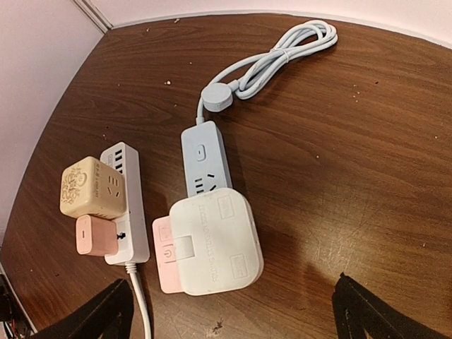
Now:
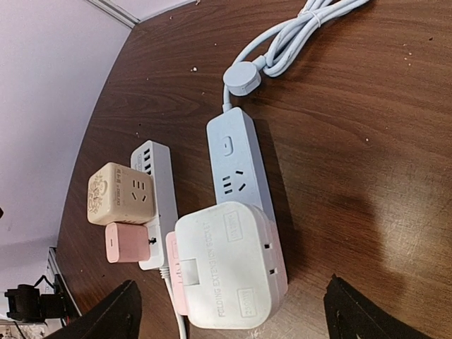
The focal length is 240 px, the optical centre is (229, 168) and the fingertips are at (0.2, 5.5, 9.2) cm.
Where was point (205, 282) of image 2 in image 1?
[200, 254]
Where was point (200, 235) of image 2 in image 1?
[196, 215]
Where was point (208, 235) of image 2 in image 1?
[203, 215]
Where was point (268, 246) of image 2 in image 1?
[252, 223]
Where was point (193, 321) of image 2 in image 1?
[186, 291]
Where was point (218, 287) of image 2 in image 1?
[212, 256]
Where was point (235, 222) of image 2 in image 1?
[228, 203]
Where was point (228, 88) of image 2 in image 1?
[203, 104]
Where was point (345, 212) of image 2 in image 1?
[298, 213]
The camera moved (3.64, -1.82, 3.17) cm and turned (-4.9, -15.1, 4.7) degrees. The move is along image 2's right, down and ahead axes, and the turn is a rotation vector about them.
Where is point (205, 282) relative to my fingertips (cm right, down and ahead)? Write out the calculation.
In image 1: (200, 254)
Lens distortion: large, but it has little effect on this depth
Without the rotation = (200, 254) rotated by (4.9, 15.1, -4.7) degrees = (270, 231)
Shift in x = 270 − 205 = 65 px
Pixels from centre = 270 − 229 = 41 px
Depth = (focal length × move right − pixels from centre × move ahead) / shift = (240 × 3.64 − 41 × 3.17) / 65 = (873.6 − 129.97) / 65 = 743.63 / 65 = 11.4 cm
Right of the camera ≈ -1.2 cm
Down from the camera ≈ 5.9 cm
From the fingertips = (right, down, depth) − fingertips = (-1.2, 5.9, 11.4) − (0.2, 5.5, 9.2) = (-1.4, 0.4, 2.2) cm
Between the fingers? no
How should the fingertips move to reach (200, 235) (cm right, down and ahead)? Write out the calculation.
In image 1: (196, 215)
Lens distortion: small
Without the rotation = (196, 215) rotated by (4.9, 15.1, -4.7) degrees = (263, 194)
Shift in x = 263 − 200 = 63 px
Pixels from centre = 263 − 229 = 34 px
Depth = (focal length × move right − pixels from centre × move ahead) / shift = (240 × 3.64 − 34 × 3.17) / 63 = (873.6 − 107.78) / 63 = 765.82 / 63 = 12.2 cm
Right of the camera = (x − centre x) × depth / focal length = (200 − 229) × 12.2 / 240 = -1.5 cm
Down from the camera = (y − centre y) × depth / focal length = (235 − 168) × 12.2 / 240 = 3.4 cm
From the fingertips = (right, down, depth) − fingertips = (-1.5, 3.4, 12.2) − (0.2, 5.5, 9.2) = (-1.7, -2.1, 3.0) cm
Between the fingers? no
